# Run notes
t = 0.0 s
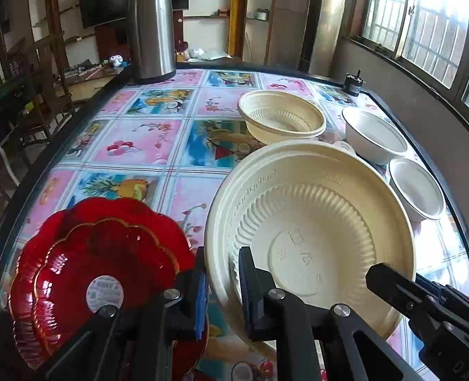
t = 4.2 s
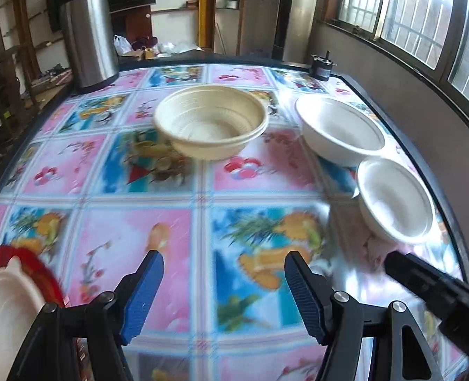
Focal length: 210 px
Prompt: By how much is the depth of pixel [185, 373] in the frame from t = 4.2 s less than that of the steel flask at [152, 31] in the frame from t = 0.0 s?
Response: 27.3 cm

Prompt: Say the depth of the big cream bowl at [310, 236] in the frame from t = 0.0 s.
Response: 15.2 cm

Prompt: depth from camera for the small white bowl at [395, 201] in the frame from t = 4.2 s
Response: 23.5 cm

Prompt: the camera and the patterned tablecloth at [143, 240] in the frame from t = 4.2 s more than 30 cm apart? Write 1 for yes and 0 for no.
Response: 0

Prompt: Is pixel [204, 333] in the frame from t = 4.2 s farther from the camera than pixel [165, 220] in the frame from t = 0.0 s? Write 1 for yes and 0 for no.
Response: 0

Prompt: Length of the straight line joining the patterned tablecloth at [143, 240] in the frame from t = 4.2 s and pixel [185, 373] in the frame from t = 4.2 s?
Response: 13.1 cm

